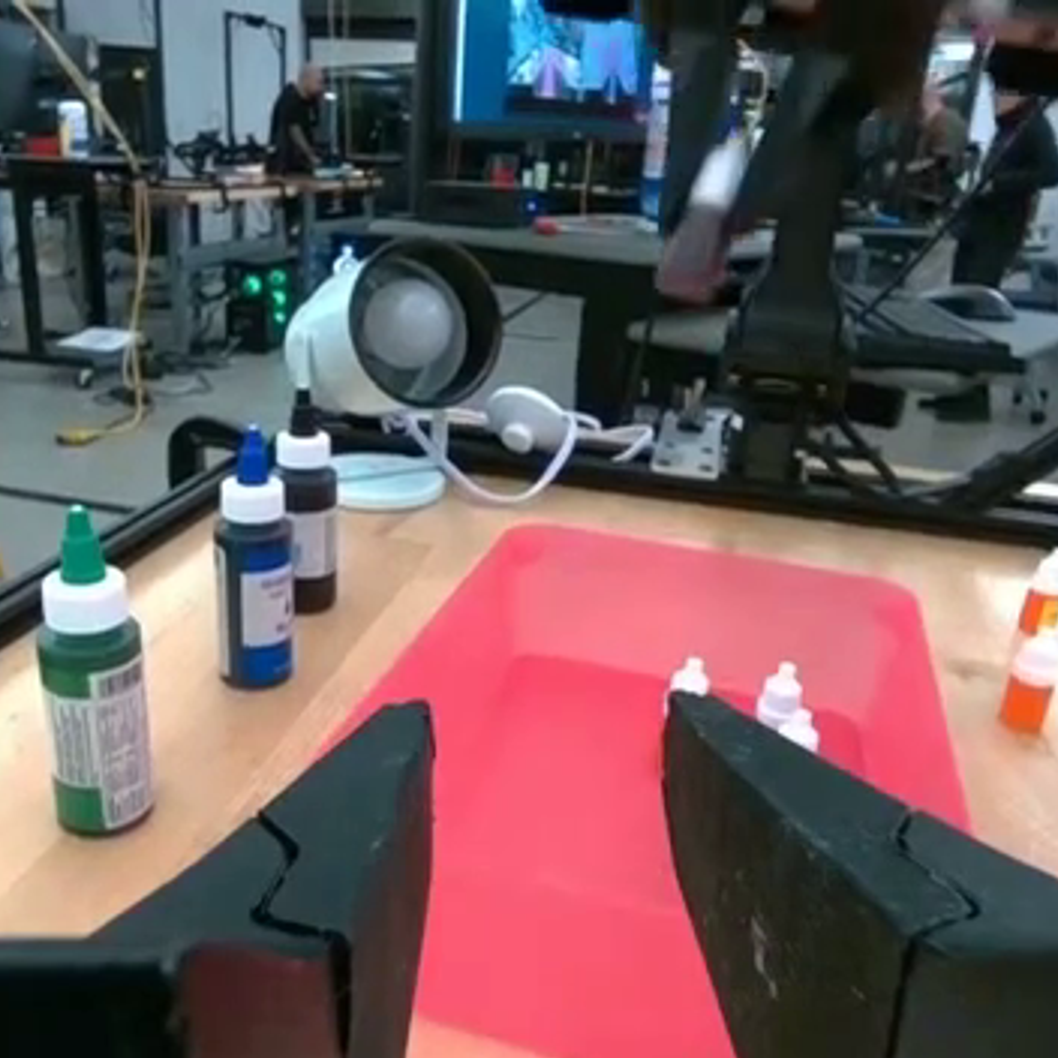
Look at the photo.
1. In a horizontally flipped, selfie-style version of this photo, is the green-capped bottle seen at (x=91, y=632) on the right or left? Format: JSON
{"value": "right"}
2. Suppose the lens faces north horizontally: is the green-capped bottle seen at (x=91, y=632) more to the east or west of the image centre? Format: JSON
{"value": "west"}
